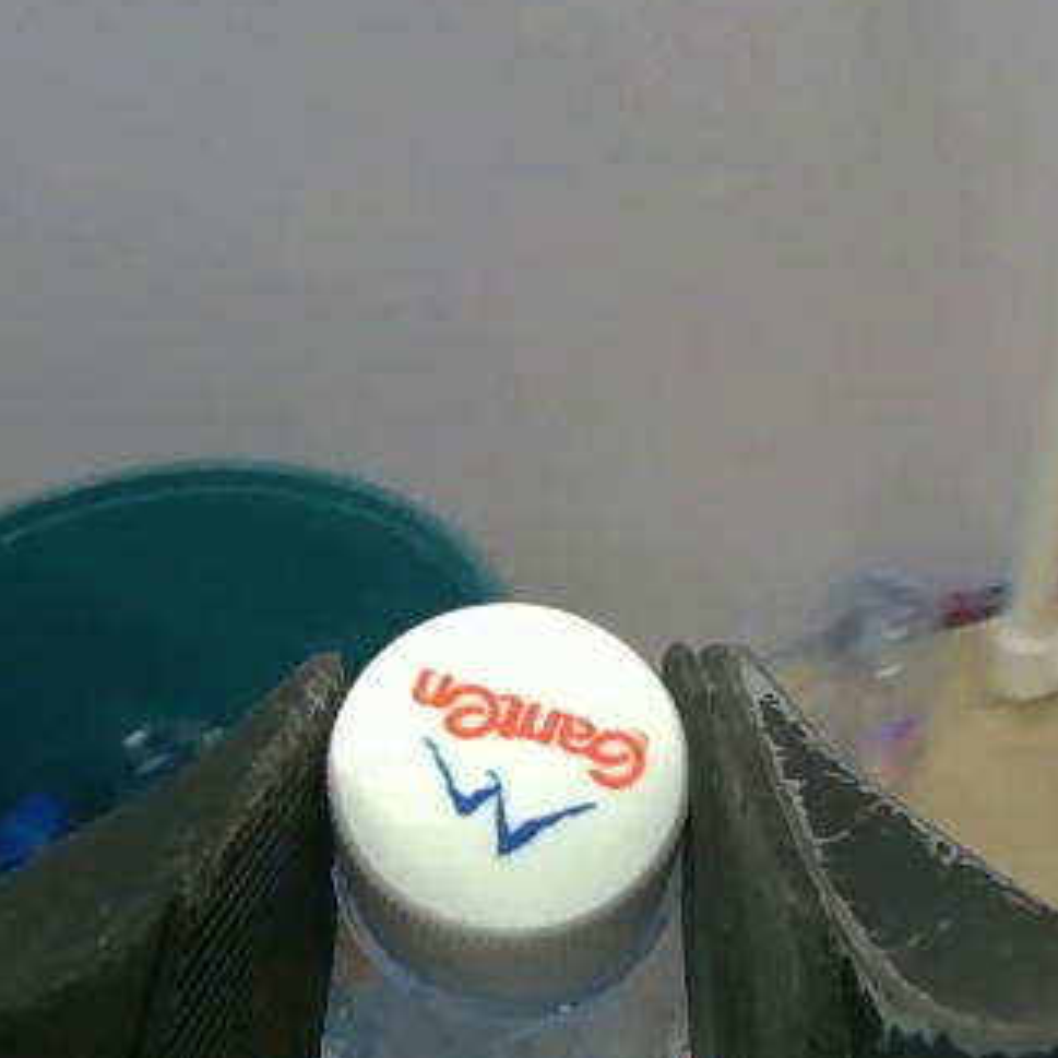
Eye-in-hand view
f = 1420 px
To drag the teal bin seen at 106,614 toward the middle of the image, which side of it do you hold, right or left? Right
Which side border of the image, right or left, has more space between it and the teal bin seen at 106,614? Right
